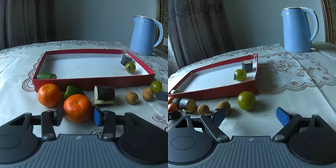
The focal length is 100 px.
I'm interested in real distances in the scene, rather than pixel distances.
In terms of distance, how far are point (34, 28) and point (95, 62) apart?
0.844 m

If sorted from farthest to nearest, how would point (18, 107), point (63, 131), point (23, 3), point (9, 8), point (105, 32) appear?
point (105, 32)
point (23, 3)
point (9, 8)
point (18, 107)
point (63, 131)

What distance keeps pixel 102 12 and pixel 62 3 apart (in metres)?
0.514

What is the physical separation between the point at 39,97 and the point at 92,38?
1178 mm

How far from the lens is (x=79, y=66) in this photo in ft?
0.987

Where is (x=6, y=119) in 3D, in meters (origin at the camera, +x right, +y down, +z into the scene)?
(-0.136, 0.065, 0.133)

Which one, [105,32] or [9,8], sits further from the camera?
[105,32]

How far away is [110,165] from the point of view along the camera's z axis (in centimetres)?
3.7

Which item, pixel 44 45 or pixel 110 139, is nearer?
pixel 110 139

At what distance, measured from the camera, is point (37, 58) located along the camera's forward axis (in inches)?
13.97

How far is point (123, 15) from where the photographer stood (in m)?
0.937

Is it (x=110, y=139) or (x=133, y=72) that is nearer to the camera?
(x=110, y=139)

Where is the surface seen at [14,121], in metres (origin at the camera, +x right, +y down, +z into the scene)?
(-0.064, 0.036, 0.073)

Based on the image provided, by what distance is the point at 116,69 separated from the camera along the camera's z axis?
30.4 centimetres

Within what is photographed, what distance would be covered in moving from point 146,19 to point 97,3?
814 millimetres

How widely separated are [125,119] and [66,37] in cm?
130.9

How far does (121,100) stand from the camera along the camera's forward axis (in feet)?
0.643

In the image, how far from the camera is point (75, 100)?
0.453 ft

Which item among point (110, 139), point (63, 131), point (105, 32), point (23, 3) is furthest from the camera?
point (105, 32)

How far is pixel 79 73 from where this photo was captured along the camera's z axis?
0.877ft

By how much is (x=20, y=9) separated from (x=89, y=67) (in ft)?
2.747

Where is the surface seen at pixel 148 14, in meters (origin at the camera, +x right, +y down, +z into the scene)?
(0.710, -0.747, 0.738)

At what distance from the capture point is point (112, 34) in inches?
43.25
